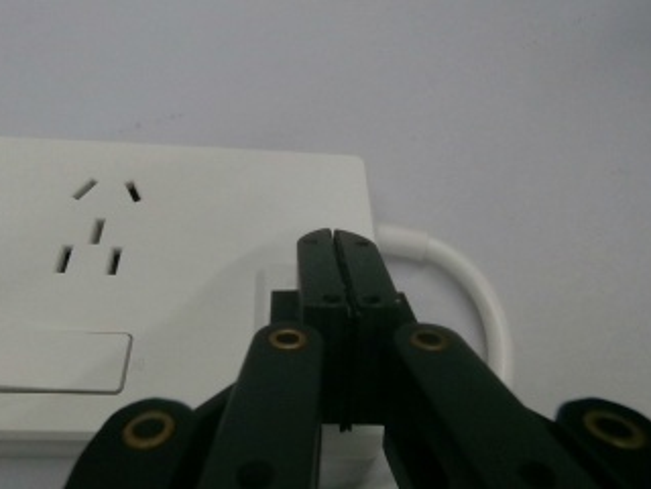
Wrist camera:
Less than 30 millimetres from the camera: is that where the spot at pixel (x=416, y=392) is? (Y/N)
N
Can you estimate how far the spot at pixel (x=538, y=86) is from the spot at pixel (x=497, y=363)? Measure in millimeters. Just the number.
150
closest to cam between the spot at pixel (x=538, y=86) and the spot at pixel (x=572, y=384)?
spot at pixel (x=572, y=384)
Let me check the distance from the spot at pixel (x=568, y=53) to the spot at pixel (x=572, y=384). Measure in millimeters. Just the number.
181
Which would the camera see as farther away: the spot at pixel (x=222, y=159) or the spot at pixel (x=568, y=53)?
spot at pixel (x=568, y=53)
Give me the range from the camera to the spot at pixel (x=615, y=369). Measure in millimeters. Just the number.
142
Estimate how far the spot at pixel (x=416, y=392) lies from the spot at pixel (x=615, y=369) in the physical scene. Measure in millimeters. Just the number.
111
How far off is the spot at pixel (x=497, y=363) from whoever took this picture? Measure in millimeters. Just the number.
130
